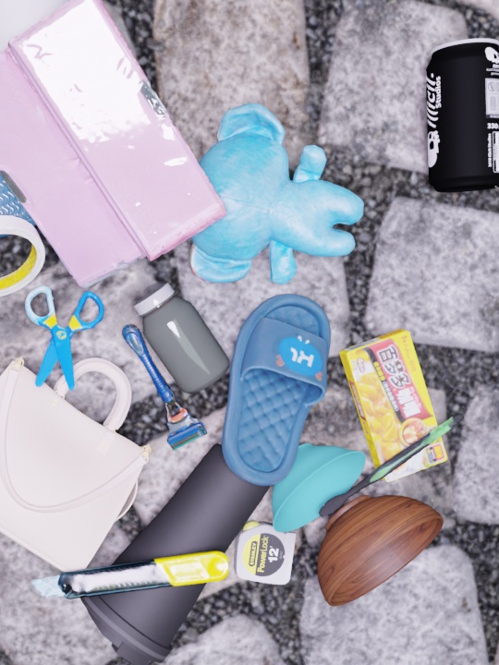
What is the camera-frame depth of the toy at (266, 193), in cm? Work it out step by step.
Edges: (271, 113), (273, 281)
Real size parallel to the image plane ≈ 16.9 cm
Size in pixels = √((273 − 271)² + (281 − 113)²) = 168 px
Focal length ≈ 850 px
Depth = focal length × real size ÷ size in pixels = 850 × 16.9 ÷ 168 = 85.5 cm
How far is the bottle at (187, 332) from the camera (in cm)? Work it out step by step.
Edges: (149, 294), (213, 384)
Real size parallel to the image plane ≈ 11.3 cm
Size in pixels = √((213 − 149)² + (384 − 294)²) = 110 px
Depth = focal length × real size ÷ size in pixels = 850 × 11.3 ÷ 110 = 87.3 cm
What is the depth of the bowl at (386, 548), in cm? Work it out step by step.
Edges: (326, 601), (436, 510)
Real size parallel to the image plane ≈ 14.9 cm
Size in pixels = √((436 − 326)² + (601 − 510)²) = 143 px
Depth = focal length × real size ÷ size in pixels = 850 × 14.9 ÷ 143 = 88.6 cm
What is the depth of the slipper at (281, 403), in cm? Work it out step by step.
Edges: (289, 294), (265, 485)
Real size parallel to the image plane ≈ 19.5 cm
Size in pixels = √((289 − 265)² + (485 − 294)²) = 193 px
Depth = focal length × real size ÷ size in pixels = 850 × 19.5 ÷ 193 = 85.9 cm
